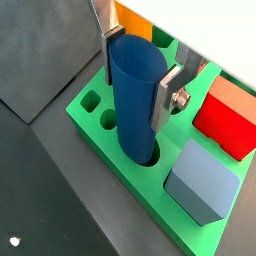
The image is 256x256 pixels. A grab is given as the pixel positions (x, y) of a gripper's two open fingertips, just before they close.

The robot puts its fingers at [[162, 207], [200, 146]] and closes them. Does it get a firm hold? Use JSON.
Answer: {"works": true}

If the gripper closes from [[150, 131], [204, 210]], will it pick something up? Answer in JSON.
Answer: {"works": false, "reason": "finger_hits_object"}

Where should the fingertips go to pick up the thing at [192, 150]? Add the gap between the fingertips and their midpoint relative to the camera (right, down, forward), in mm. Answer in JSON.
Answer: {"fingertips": [[178, 138], [217, 248]], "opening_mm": 86, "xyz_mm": [72, 44, 161]}

